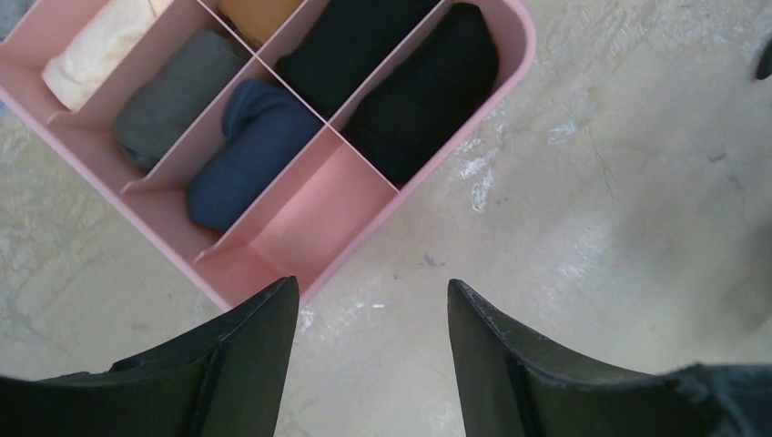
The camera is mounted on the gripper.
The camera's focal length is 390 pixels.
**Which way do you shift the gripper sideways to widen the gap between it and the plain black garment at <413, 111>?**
left

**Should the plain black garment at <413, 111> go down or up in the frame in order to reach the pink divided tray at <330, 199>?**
down

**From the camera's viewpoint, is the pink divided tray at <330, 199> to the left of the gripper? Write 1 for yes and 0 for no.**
1

